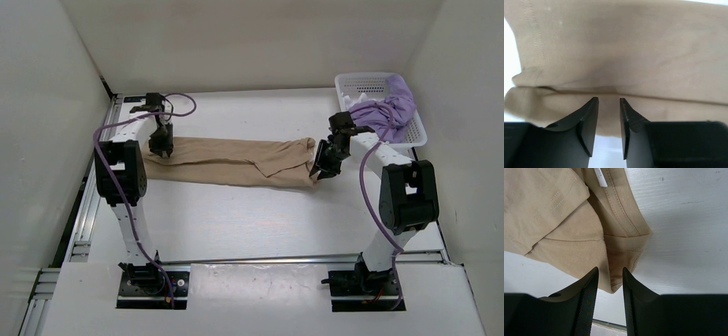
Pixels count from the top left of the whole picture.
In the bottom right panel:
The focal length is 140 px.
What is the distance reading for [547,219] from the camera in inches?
6.10

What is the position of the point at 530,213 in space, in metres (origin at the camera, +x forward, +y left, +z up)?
(0.162, 0.103, 0.048)

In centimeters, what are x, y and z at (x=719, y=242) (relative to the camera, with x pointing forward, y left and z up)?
(13.7, -10.5, 1.1)

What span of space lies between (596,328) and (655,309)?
0.436m

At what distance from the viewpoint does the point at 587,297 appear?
0.299ft

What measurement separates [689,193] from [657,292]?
0.152m

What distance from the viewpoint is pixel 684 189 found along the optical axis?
0.118 m

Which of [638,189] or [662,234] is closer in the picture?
[638,189]

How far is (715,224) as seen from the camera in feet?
0.420

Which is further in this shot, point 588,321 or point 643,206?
point 643,206

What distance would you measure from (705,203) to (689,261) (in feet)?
0.226

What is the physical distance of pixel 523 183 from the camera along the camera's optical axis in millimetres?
136

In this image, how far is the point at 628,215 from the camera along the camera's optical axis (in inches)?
5.86

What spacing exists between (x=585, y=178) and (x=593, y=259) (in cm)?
8.4

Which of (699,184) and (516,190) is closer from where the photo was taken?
(699,184)

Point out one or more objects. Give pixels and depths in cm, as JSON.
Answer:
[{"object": "table", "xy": [686, 221], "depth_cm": 13.5}, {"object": "small white label", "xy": [600, 176], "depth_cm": 11.4}, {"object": "tan t-shirt", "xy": [567, 227], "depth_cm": 15.9}]

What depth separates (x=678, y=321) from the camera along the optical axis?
0.097 ft

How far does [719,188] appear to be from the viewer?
4.33 inches
